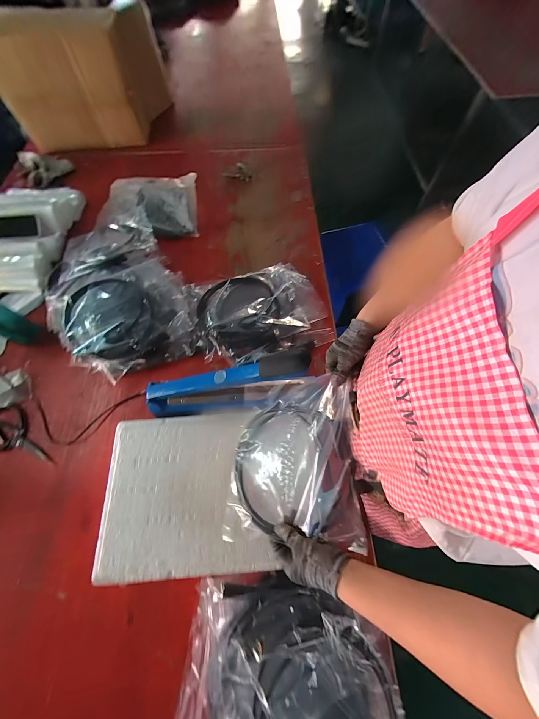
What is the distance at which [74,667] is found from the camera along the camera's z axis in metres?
0.431

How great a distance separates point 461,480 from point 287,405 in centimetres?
33.1

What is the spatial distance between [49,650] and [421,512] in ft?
2.192

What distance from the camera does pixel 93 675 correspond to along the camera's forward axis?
1.410 ft

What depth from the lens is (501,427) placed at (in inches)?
7.47

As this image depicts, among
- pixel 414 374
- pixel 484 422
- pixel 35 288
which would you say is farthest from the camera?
pixel 35 288

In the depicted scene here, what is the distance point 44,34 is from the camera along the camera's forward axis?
803mm

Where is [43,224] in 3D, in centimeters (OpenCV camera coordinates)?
(-75.8, -45.2, 83.7)

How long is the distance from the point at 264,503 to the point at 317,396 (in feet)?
0.717

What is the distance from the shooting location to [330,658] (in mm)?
382

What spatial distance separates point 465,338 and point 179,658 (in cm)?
67.8

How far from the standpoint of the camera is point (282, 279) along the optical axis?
74.1cm

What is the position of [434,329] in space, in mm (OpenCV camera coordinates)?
(166, -30, 251)

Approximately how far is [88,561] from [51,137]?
1.627 meters

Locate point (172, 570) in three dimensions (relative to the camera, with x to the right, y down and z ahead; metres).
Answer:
(-0.173, 0.374, 0.444)

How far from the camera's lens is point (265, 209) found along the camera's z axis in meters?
0.876

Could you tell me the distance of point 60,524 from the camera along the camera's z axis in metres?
0.510

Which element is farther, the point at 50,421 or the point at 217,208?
the point at 217,208

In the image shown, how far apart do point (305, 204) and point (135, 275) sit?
2.026 feet

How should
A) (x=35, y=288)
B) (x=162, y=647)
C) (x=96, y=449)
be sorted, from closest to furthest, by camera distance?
1. (x=162, y=647)
2. (x=96, y=449)
3. (x=35, y=288)

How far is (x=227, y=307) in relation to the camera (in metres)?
0.706

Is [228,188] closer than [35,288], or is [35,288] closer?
[35,288]

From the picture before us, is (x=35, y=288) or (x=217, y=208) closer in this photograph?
(x=35, y=288)
